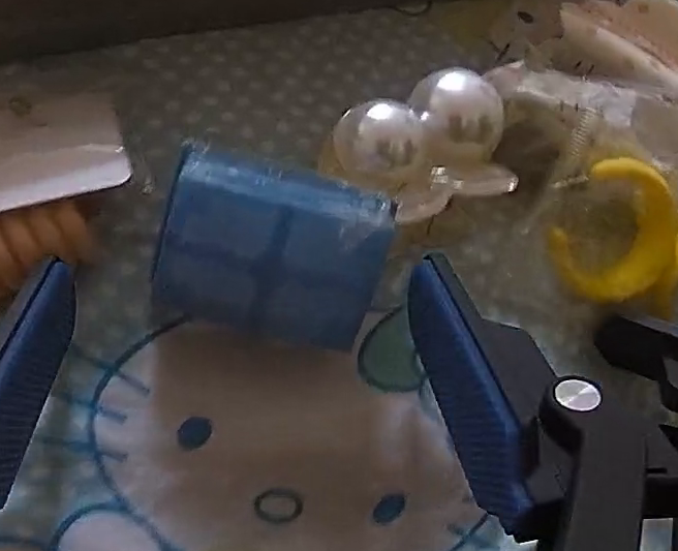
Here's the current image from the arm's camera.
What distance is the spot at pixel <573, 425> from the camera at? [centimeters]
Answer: About 7.9 centimeters from the camera.
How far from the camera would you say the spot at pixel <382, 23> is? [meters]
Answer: I'd estimate 0.181 meters.
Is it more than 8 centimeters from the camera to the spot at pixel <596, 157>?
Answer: yes
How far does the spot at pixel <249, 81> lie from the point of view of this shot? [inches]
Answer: Somewhere near 6.2 inches.
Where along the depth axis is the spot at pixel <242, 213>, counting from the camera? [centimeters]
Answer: That's 11.1 centimeters.
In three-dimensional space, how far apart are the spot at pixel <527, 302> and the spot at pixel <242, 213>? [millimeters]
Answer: I'd say 80 millimeters.
